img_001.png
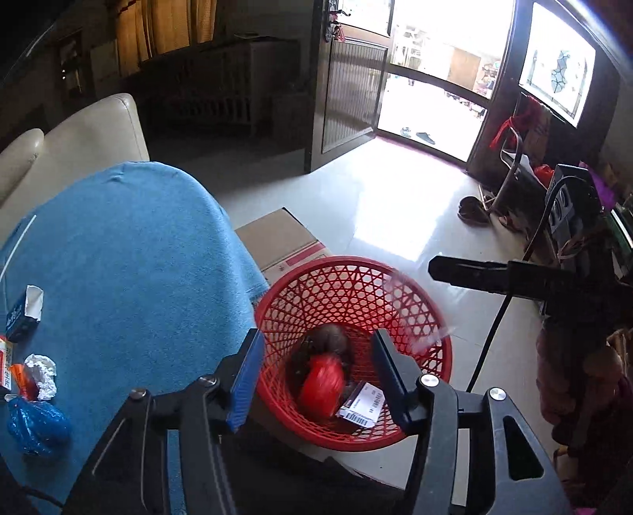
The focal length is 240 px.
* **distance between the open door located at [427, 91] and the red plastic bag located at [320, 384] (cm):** 235.5
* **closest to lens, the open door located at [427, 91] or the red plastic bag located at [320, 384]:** red plastic bag
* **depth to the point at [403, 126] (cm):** 192.2
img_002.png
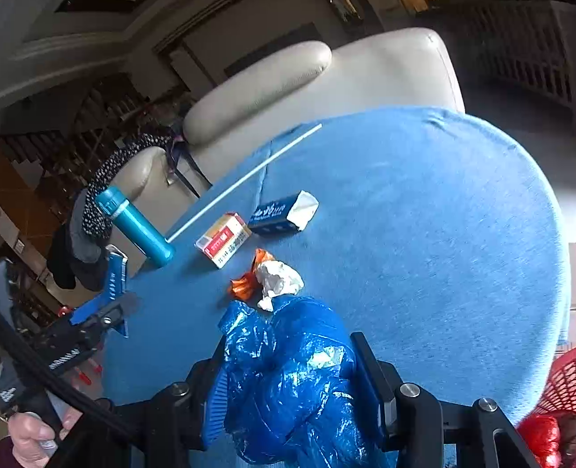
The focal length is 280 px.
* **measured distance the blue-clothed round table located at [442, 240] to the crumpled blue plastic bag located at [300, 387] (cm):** 23.9
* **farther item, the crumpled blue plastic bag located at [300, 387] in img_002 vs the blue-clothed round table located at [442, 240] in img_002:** blue-clothed round table
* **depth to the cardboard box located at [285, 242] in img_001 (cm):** 51.8
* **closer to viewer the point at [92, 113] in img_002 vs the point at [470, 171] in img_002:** point at [470, 171] in img_002
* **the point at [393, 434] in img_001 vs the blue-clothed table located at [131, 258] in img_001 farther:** blue-clothed table located at [131, 258] in img_001
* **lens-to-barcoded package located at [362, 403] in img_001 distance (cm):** 27.3
